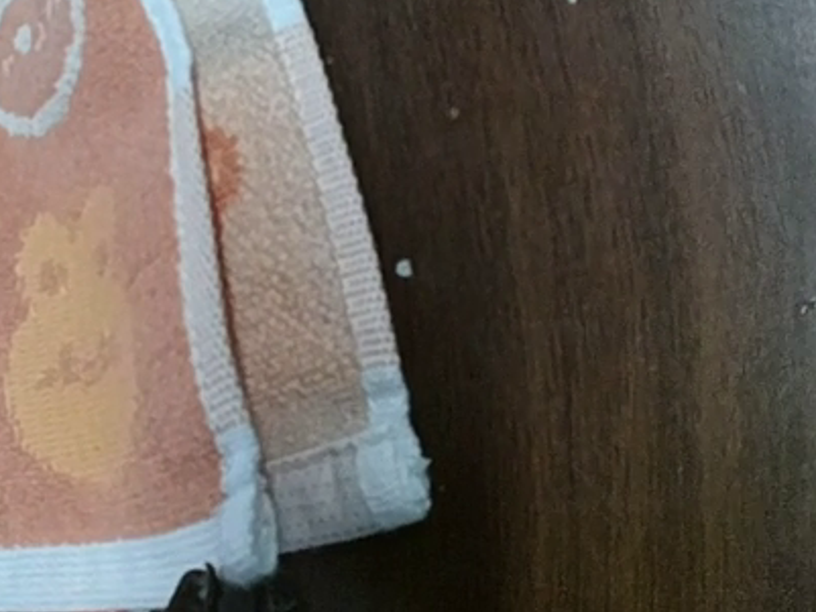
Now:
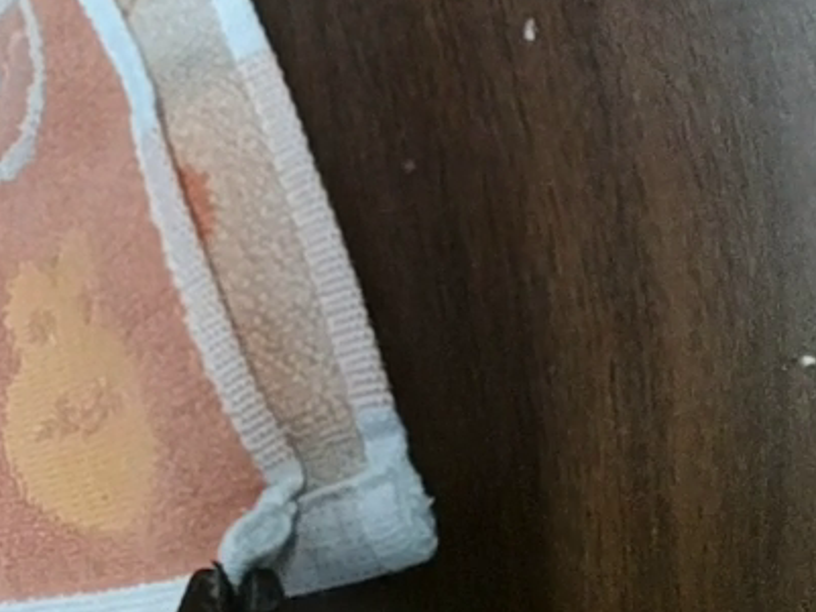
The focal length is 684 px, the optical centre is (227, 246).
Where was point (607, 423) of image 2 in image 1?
[637, 360]
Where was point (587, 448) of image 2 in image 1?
[617, 384]
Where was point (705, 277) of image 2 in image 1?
[730, 223]
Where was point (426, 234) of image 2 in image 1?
[468, 177]
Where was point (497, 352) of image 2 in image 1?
[533, 290]
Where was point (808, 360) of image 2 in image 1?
out of view
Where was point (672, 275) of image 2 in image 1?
[700, 220]
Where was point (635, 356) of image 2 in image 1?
[665, 296]
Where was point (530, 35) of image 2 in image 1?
out of view
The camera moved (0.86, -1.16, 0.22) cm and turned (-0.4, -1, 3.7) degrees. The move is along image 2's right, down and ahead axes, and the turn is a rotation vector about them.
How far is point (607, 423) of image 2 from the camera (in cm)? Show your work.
Same point in image 1: (637, 360)
Lens distortion: too large to triangulate
Estimated depth ≈ 7.6 cm
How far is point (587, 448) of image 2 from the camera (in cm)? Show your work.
Same point in image 1: (617, 384)
Lens distortion: too large to triangulate
Estimated depth ≈ 7.8 cm
